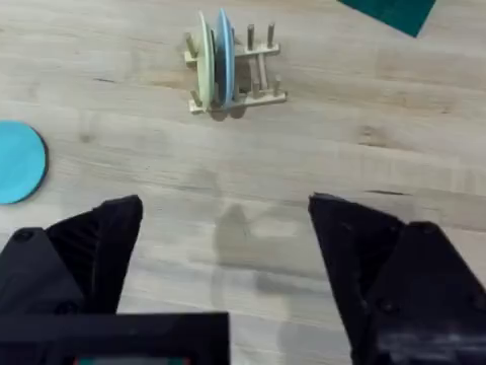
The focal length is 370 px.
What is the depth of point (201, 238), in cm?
48.4
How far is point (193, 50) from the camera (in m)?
0.488
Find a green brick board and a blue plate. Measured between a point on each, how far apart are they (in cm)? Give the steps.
Green brick board: pixel (402, 14), depth ≈ 49.8 cm
Blue plate: pixel (6, 156), depth ≈ 50.8 cm
Offset in the image plane ≈ 57.1 cm
Depth offset = 50.8 - 49.8 = 1.0 cm
Distance = sqrt(offset in the image plane^2 + depth offset^2) = sqrt(57.1^2 + 1.0^2) = 57.1 cm
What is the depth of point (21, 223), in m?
0.501
